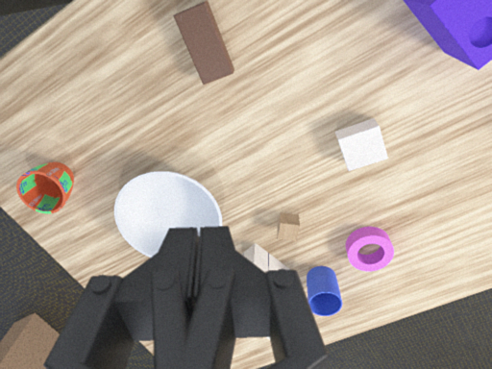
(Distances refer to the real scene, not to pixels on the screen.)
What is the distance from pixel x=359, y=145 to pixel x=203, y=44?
18.2 cm

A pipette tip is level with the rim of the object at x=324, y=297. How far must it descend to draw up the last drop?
4.4 cm

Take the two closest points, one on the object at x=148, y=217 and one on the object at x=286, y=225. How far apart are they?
6.6 cm

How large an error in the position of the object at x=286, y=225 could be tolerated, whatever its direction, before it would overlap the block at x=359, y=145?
8.4 cm

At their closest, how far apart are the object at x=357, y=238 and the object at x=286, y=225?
6.4 cm

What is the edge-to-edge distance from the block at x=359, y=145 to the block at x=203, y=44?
12.3 cm

